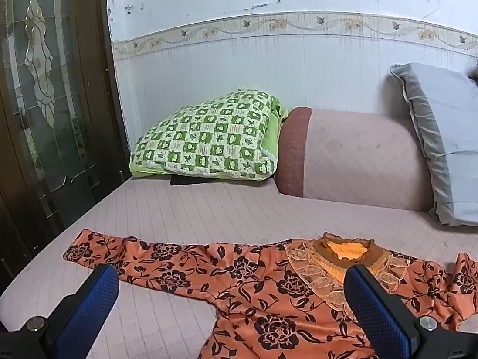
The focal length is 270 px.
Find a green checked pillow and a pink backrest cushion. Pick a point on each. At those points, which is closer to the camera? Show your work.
Green checked pillow: at (208, 138), depth ≈ 85.5 cm
Pink backrest cushion: at (347, 156), depth ≈ 76.1 cm
Compare the depths: 76.1 < 85.5
Answer: pink backrest cushion
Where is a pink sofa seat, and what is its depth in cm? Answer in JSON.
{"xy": [152, 324], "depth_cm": 43.0}
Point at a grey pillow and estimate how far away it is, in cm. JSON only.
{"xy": [457, 147], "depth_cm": 54.2}
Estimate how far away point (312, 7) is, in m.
0.83
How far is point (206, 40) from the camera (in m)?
1.05
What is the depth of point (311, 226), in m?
0.68
